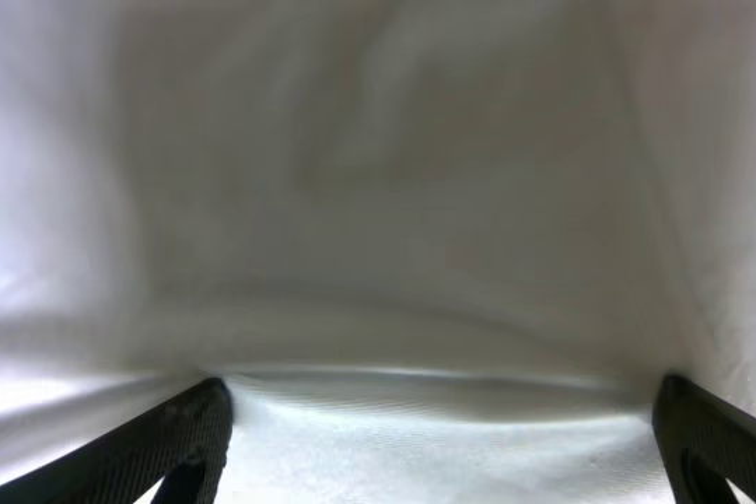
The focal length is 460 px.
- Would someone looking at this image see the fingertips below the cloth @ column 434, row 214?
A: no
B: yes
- B
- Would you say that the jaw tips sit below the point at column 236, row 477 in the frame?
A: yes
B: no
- B
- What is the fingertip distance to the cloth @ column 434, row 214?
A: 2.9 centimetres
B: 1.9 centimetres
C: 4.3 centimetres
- C
